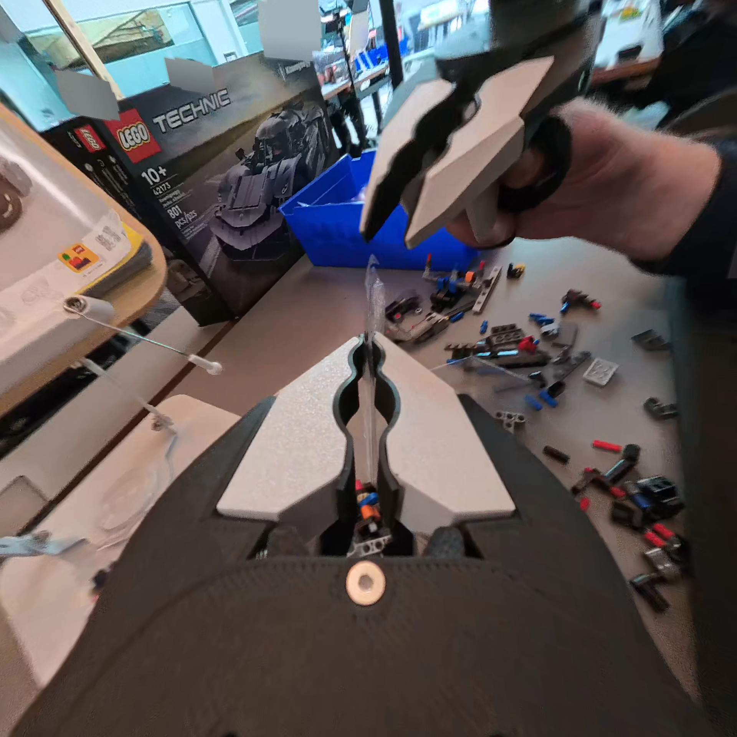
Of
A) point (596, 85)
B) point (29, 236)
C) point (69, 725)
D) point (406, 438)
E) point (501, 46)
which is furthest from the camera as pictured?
point (596, 85)

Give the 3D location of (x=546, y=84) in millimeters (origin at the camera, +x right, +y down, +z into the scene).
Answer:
(71, -113, 124)

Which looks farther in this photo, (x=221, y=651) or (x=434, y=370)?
(x=434, y=370)

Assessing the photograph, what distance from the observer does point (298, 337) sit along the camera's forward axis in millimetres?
410

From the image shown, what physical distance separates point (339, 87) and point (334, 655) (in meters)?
3.121

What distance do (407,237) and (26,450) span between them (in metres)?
0.571

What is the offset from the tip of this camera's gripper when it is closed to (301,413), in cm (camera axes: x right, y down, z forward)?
(-1.9, 2.8, -6.3)

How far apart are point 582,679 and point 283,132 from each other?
0.628 meters

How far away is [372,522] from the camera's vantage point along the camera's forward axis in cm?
20.6

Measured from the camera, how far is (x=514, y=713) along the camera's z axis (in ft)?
0.123

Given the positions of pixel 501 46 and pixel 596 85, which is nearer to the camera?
pixel 501 46

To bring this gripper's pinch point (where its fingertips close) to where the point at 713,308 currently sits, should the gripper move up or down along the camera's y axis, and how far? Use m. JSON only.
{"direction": "up", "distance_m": 0.032}

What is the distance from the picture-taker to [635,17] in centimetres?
137.7

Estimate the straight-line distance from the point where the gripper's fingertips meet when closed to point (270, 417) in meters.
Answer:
0.076

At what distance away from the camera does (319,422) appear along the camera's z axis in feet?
0.280

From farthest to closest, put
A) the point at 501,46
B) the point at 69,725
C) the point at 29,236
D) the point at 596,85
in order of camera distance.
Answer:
the point at 596,85, the point at 29,236, the point at 501,46, the point at 69,725

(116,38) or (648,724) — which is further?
(116,38)

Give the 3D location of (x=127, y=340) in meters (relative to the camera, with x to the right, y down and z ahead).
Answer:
(-0.888, -0.104, 1.140)

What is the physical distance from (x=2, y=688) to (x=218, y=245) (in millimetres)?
462

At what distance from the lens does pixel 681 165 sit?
187 mm

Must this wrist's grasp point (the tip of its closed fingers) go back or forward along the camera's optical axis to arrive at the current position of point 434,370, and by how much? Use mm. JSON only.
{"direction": "forward", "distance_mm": 159}

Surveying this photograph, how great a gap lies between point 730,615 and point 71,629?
41.5cm

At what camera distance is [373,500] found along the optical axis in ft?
0.703

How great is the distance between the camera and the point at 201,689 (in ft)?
0.129

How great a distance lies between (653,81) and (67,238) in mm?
1852

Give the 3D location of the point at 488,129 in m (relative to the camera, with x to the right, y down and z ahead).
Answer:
(0.048, -0.095, 0.123)

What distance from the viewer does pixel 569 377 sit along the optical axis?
266 mm
